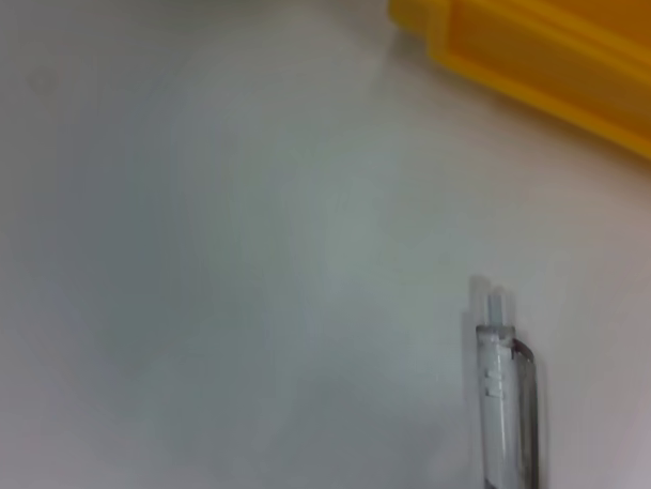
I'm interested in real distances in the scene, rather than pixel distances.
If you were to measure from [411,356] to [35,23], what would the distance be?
155 millimetres

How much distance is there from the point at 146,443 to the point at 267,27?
0.13m

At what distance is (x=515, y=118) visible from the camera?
19.4cm

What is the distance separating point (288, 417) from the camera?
7.54 inches

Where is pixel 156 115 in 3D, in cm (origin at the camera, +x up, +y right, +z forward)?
(4.0, -5.2, 20.1)

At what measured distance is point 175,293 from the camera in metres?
0.20

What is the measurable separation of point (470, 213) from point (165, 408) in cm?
10.8

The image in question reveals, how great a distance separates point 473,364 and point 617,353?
4.1 centimetres

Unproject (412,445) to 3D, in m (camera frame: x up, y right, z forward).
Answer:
(-0.059, 0.025, 0.189)

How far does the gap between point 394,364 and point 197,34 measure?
0.384 feet

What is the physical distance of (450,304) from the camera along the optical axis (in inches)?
7.53

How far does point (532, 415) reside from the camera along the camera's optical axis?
0.19 metres

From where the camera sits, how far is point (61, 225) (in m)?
0.20

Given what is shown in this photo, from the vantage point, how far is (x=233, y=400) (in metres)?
0.19

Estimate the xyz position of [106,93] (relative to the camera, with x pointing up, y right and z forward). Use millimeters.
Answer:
(46, -67, 202)

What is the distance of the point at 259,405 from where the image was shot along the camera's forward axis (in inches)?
7.57

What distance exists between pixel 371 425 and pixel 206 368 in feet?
0.17

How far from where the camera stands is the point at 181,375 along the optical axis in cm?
19.4
